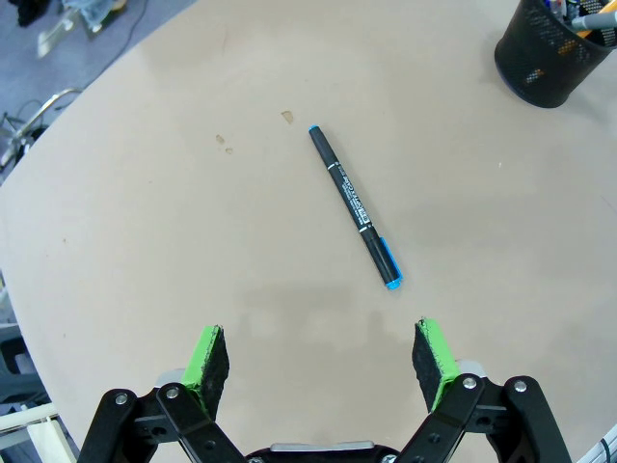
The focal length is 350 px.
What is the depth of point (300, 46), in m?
0.27
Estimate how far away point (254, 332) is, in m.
0.25
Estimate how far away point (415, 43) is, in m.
0.26
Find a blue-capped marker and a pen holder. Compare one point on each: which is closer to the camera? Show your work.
Blue-capped marker: pixel (376, 245), depth: about 23.6 cm
Pen holder: pixel (543, 60), depth: about 18.7 cm
Compare the depths: 18.7 < 23.6
Closer: pen holder
